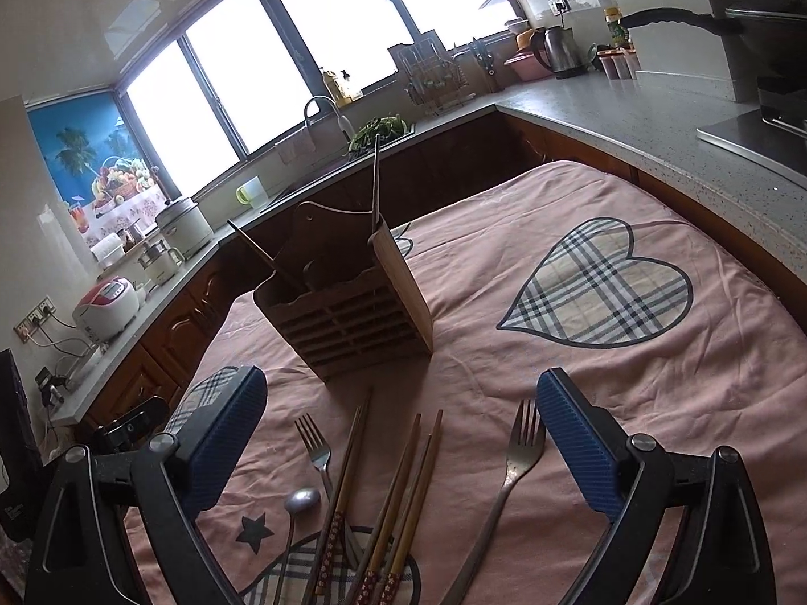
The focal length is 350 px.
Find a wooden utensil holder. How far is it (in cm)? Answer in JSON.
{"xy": [361, 312], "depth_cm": 34.1}
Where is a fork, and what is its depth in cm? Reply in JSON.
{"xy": [526, 443], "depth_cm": 22.4}
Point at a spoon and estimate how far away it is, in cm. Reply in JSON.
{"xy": [298, 500], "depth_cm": 25.6}
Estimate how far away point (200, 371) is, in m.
0.563
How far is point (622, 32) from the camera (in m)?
0.799
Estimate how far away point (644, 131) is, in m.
0.436
